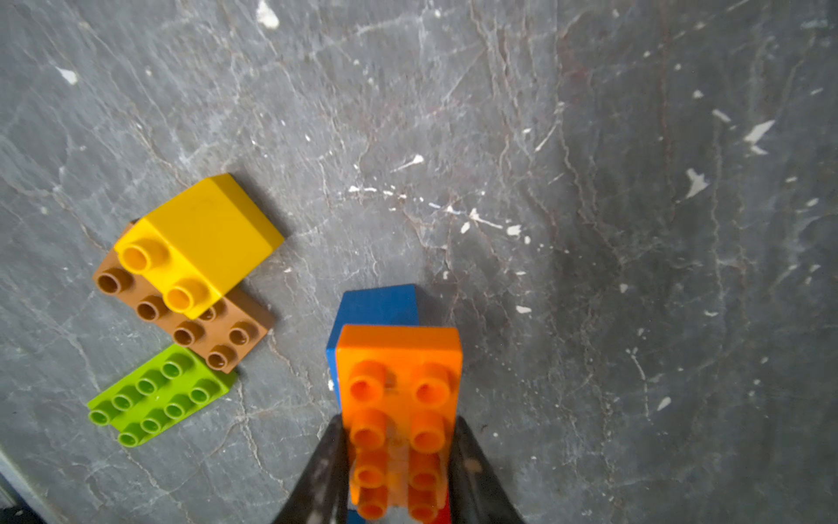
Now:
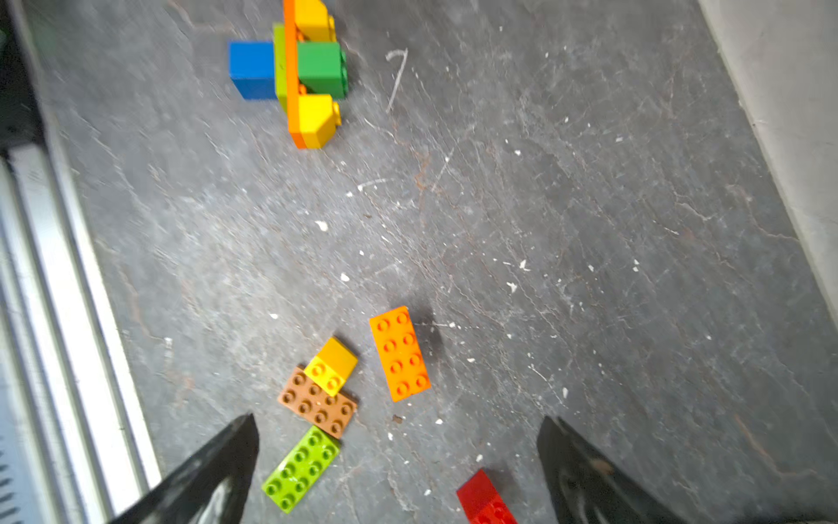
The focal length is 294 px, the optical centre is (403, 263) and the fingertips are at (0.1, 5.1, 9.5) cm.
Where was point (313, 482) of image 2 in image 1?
[187, 414]
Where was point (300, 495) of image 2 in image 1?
[158, 430]
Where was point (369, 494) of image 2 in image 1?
[283, 445]
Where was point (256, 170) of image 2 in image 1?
out of view
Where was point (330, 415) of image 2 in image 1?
[209, 335]
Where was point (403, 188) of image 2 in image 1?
out of view
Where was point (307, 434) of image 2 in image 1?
[164, 353]
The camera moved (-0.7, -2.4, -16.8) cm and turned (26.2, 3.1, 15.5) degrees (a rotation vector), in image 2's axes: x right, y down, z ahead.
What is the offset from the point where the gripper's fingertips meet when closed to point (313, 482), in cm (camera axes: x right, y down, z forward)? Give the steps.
Same point in image 1: (187, 414)
Lens distortion: small
With the camera's turn undone = (187, 414) rotated by (-26.2, -3.1, -15.5) degrees = (126, 791)
Parallax in y = 791 - 482 = 309 px
Pixels from centre = 791 - 263 = 528 px
Depth = (focal length × move down - pixels from centre × move ahead) / parallax = (294 × (-2.4) - 528 × (-16.8)) / 309 = (-705.6 - (-8870.4)) / 309 = 8164.8 / 309 = 26.4 cm
Right of the camera ≈ -8.1 cm
Down from the camera ≈ 18.4 cm
Offset = (right, down, depth) - fingertips = (-8.1, 18.4, 26.4) - (0.1, 5.1, 9.5) = (-8.2, 13.3, 16.9) cm
Would the fingertips close on that exact spot? no
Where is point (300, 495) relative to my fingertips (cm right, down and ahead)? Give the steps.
Same point in image 1: (158, 430)
Lens distortion: small
With the camera's turn undone = (158, 430) rotated by (-26.2, -3.1, -15.5) degrees = (67, 861)
Parallax in y = 861 - 495 = 366 px
Pixels from centre = 861 - 263 = 598 px
Depth = (focal length × move down - pixels from centre × move ahead) / parallax = (294 × (-2.4) - 598 × (-16.8)) / 366 = (-705.6 - (-10046.4)) / 366 = 9340.8 / 366 = 25.5 cm
Right of the camera ≈ -8.9 cm
Down from the camera ≈ 18.9 cm
Offset = (right, down, depth) - fingertips = (-8.9, 18.9, 25.5) - (0.1, 5.1, 9.5) = (-9.0, 13.8, 16.0) cm
Would the fingertips close on that exact spot? no
